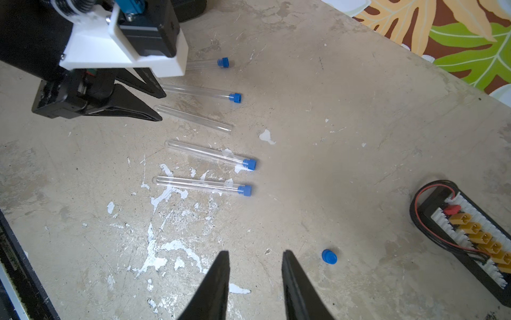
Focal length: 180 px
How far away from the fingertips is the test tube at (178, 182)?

23.3 cm

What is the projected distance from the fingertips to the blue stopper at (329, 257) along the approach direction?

9.9 cm

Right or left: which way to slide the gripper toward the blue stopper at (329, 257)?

right

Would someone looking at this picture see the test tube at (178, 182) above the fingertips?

yes

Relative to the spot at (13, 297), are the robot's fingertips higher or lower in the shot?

higher

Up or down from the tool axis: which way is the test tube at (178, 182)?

down

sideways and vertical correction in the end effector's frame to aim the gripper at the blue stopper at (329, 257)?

right 9.9 cm, down 12.9 cm

